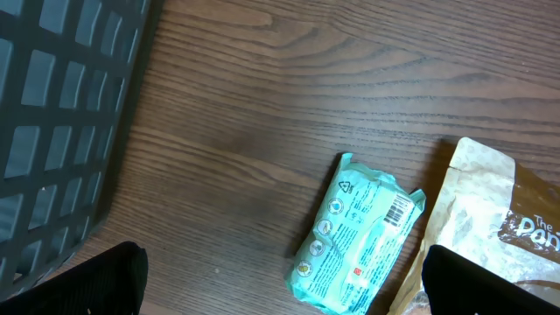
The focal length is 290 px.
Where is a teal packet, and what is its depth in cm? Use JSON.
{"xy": [346, 255], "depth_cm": 22.8}
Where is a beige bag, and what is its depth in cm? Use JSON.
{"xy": [494, 219], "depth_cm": 19.7}
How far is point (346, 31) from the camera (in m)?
0.239
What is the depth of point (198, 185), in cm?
25.8
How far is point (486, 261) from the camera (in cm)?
20.7
